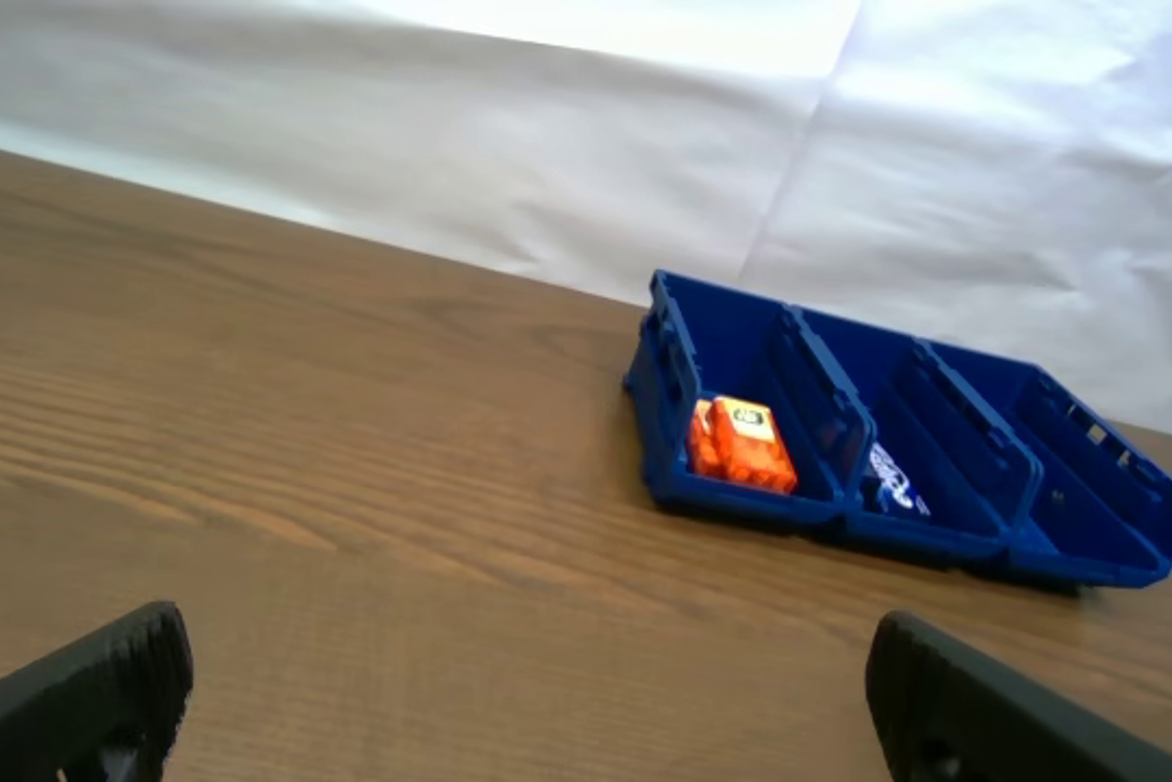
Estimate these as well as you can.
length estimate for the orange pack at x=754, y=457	0.05m.
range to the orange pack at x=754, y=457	0.38m.
